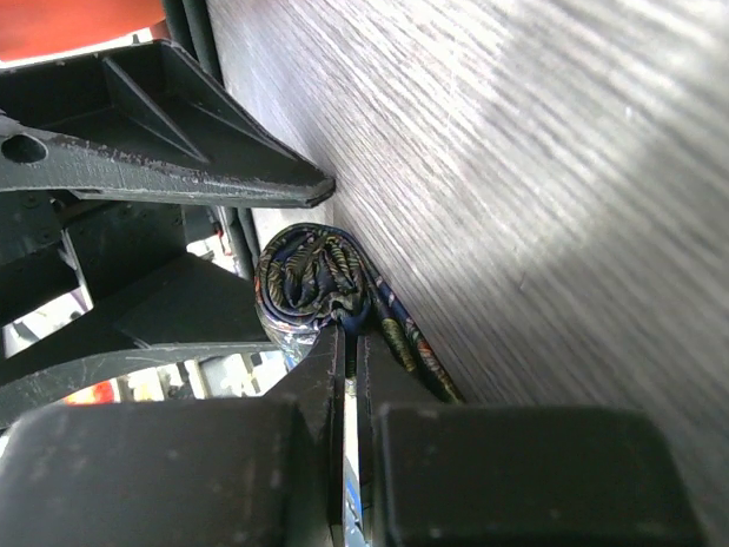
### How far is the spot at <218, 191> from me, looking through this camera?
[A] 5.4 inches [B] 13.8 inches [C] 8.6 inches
A

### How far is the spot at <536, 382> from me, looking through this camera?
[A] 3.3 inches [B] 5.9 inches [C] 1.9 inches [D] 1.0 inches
A

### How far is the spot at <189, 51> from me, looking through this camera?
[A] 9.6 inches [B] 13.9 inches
A

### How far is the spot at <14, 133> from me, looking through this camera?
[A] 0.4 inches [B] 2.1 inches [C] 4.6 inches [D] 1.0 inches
C

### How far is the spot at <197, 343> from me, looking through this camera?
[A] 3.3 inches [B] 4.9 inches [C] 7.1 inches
C

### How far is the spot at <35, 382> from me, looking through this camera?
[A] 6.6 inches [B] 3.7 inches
A

